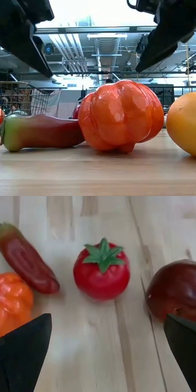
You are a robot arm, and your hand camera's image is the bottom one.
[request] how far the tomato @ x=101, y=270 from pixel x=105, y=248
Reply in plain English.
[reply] 0.031 meters or so.
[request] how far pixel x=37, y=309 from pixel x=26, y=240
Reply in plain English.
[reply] 0.093 meters or so.
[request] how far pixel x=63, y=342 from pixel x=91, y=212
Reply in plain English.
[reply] 0.210 meters or so.
